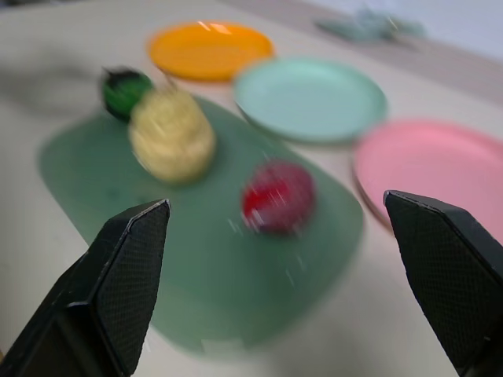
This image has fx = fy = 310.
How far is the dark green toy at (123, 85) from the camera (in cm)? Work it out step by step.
Physical size ≈ 5.3 cm
Opposite edges: (106, 109), (135, 70)
Apparent size = √((135 − 106)² + (109 − 70)²) = 49 px
Distance from the camera = focal length × physical size / apparent size = 310 × 5.3 / 49 = 33.5 cm
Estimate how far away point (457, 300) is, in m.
0.067
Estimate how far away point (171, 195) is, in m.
0.282
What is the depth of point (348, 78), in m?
0.429
